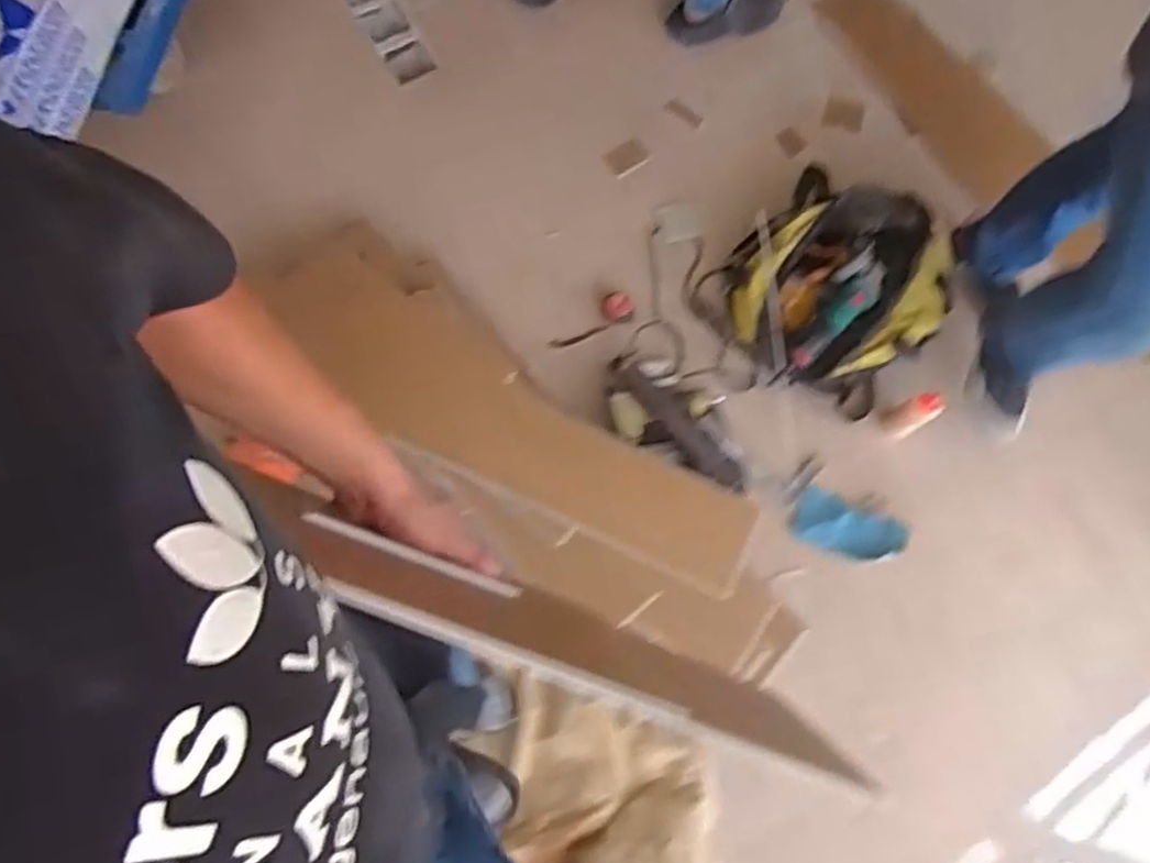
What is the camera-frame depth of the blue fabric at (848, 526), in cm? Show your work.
Edges: (789, 504), (906, 548)
Physical size across the view: about 25.6 cm
Size in the image = sqrt((906 - 789)^2 + (548 - 504)^2) = 125 px
Focal length: about 780 px
Depth = focal length * physical size / size in the image = 780 * 25.6 / 125 = 159.7 cm
